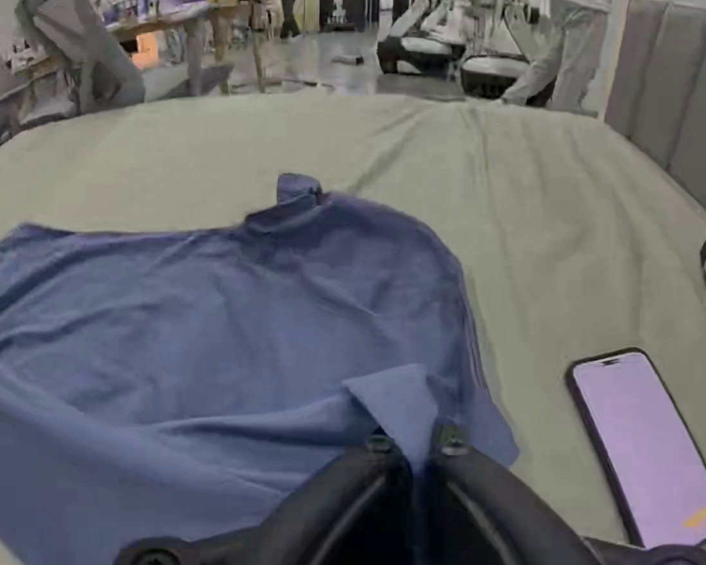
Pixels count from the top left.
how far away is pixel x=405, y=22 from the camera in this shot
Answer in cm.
Roughly 280.9 centimeters.
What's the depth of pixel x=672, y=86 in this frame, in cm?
I'd say 41.6 centimeters.
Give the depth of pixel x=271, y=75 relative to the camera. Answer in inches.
Somewhere near 123.7 inches.
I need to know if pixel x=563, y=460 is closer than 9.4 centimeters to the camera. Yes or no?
no
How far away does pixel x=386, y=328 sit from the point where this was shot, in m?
That's 0.268 meters.
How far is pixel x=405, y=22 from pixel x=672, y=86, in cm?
roughly 316.1 centimeters
